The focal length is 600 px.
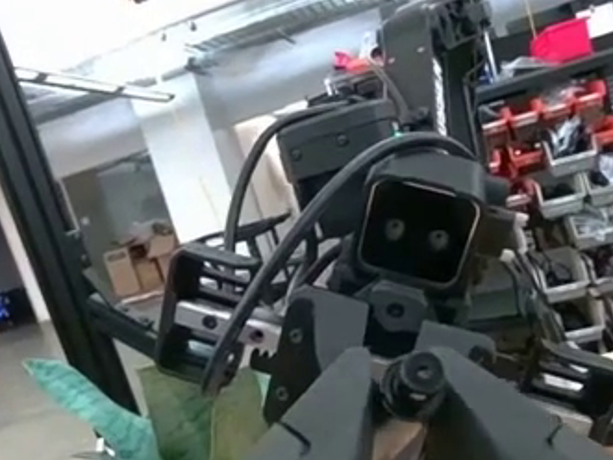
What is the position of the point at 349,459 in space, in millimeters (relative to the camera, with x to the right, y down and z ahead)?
(5, 25, 64)

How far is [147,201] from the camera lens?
4.955 meters

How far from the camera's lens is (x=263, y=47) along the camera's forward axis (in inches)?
192.11

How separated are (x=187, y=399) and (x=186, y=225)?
479.8cm

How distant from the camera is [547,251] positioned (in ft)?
6.660

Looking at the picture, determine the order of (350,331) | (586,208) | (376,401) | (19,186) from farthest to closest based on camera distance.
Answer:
(586,208), (19,186), (350,331), (376,401)

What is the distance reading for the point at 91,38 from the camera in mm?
4447

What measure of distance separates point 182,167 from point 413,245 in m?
4.910

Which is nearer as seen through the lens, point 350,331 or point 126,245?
point 350,331

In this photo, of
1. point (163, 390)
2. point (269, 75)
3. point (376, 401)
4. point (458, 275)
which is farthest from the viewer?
point (269, 75)

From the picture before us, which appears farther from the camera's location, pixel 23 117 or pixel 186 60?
pixel 186 60

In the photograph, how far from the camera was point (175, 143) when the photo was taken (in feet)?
16.427

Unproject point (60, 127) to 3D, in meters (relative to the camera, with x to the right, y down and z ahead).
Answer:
(-1.963, -0.813, 4.961)

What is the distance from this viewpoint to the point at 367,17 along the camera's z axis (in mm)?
4768

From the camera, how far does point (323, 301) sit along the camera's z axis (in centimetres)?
22.2

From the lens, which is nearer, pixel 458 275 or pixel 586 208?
pixel 458 275

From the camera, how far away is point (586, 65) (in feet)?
6.354

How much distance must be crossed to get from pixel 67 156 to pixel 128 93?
710 millimetres

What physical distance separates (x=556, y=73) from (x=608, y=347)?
956mm

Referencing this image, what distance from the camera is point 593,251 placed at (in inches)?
78.34

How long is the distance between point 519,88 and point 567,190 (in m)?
0.376

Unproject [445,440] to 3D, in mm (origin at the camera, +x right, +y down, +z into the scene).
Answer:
(21, 32, 87)

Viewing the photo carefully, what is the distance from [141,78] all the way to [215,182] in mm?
1013
